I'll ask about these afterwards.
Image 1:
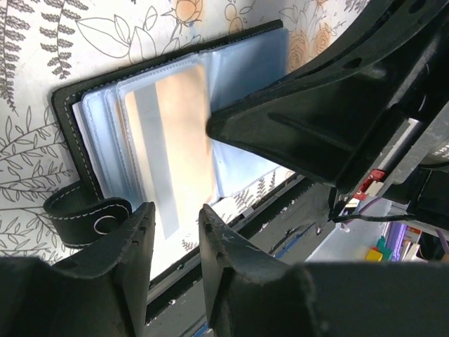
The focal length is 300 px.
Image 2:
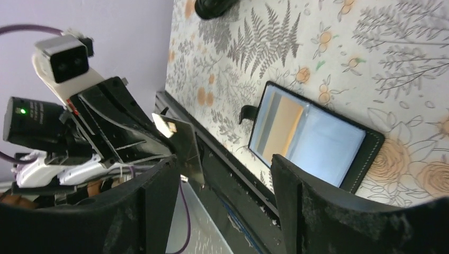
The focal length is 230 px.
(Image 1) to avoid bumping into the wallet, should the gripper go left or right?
right
